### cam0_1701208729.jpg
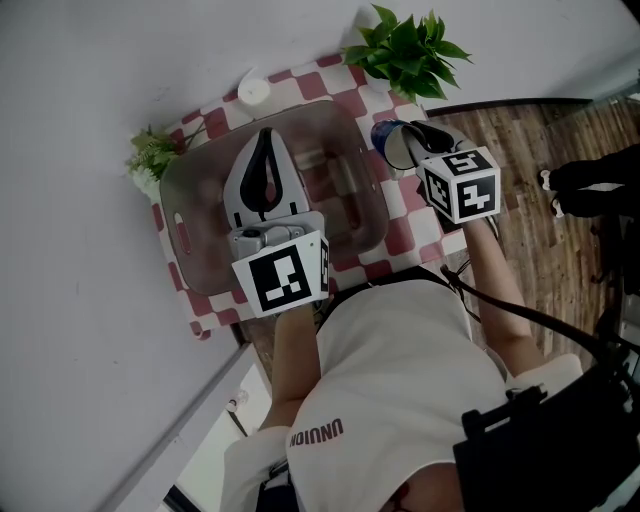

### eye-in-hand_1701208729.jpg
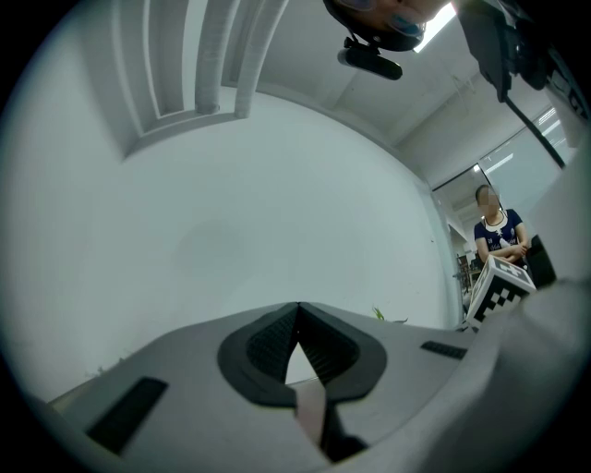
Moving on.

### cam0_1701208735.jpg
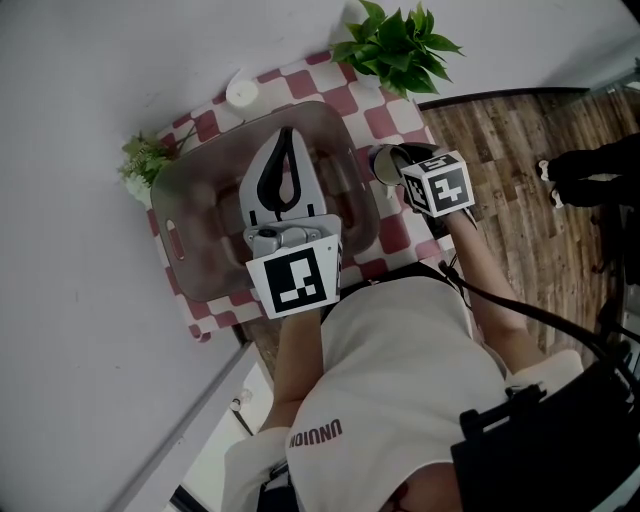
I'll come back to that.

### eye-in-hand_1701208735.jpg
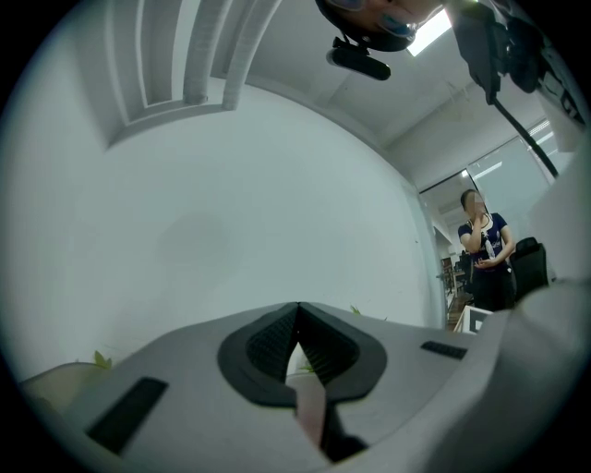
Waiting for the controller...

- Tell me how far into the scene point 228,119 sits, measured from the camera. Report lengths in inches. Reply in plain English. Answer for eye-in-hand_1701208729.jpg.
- It's about 24.6 inches away.
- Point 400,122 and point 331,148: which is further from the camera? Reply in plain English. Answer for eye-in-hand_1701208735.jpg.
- That's point 400,122.
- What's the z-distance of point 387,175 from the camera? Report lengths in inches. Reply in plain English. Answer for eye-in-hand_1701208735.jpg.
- Somewhere near 45.8 inches.
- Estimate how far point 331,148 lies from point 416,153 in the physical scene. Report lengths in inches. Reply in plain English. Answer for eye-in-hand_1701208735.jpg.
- Roughly 55.5 inches.
